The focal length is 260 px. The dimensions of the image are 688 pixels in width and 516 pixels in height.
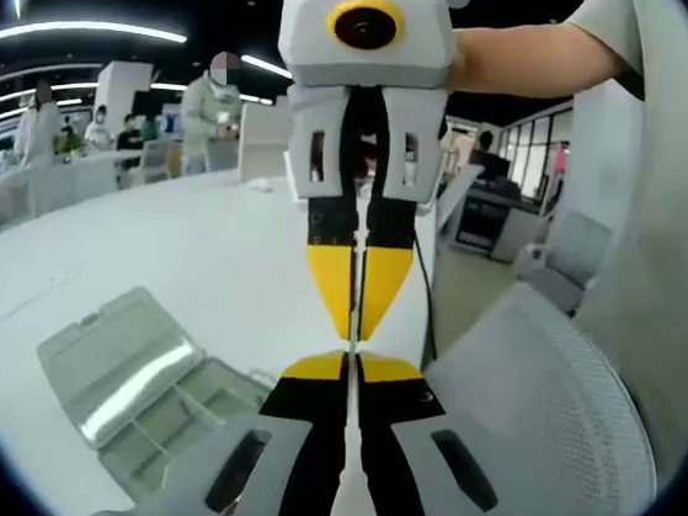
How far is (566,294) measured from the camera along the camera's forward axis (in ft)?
4.115

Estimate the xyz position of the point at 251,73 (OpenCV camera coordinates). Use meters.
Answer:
(-1.695, -3.298, 3.643)

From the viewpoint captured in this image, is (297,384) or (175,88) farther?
(175,88)

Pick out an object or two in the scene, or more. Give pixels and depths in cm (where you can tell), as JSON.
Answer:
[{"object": "clear compartment box", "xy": [145, 386]}, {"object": "white desk", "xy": [164, 250], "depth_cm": 45.3}, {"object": "divider", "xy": [158, 424], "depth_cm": 14.6}, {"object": "bare forearm", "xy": [533, 59]}]

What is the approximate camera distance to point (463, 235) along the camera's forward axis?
3.016 meters

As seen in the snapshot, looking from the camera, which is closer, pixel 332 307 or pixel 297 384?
pixel 297 384

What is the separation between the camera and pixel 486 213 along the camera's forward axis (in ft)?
9.108

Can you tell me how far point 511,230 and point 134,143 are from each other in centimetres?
483.9

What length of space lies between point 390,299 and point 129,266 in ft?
1.643

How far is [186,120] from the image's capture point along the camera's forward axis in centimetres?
114.8

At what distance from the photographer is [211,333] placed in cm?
29.9

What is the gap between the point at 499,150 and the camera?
16.112 ft

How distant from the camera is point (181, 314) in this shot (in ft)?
1.025

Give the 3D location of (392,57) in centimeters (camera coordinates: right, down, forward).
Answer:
(2.0, -8.1, 8.2)

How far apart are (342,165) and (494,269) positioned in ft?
9.750

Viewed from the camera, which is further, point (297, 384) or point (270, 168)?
point (270, 168)

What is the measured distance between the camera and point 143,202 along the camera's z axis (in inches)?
27.35

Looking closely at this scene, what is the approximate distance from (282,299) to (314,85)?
33.2cm
